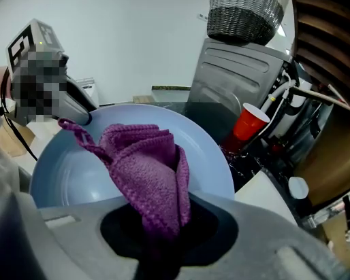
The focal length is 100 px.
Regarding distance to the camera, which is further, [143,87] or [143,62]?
[143,87]

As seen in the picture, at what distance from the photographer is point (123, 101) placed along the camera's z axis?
5.536ft

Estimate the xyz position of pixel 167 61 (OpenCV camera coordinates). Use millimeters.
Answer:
(-129, -1347, 1506)

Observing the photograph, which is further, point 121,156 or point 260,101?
point 260,101

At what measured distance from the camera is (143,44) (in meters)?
1.173

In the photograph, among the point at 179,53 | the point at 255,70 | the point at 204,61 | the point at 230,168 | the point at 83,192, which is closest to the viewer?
the point at 83,192

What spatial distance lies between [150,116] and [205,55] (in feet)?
2.093

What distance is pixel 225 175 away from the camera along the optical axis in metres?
0.135

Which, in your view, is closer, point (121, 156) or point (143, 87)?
point (121, 156)

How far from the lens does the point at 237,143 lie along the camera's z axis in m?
0.231

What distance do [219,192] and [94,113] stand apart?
232mm

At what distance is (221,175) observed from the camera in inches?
5.42

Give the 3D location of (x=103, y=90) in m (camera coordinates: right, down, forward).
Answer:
(-1.180, -0.821, 1.387)

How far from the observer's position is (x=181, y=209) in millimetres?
71

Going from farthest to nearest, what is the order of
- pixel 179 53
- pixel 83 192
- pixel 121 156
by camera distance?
pixel 179 53 → pixel 83 192 → pixel 121 156

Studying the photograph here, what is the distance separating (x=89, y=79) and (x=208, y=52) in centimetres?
169.3

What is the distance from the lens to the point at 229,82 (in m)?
0.452

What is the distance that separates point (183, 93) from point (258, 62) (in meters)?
1.768

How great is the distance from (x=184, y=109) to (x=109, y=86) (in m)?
1.750

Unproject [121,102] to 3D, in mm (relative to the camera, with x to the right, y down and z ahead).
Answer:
(-979, -683, 1674)

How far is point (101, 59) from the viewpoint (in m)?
1.070

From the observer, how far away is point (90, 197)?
0.360ft

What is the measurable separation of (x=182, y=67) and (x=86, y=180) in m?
2.131
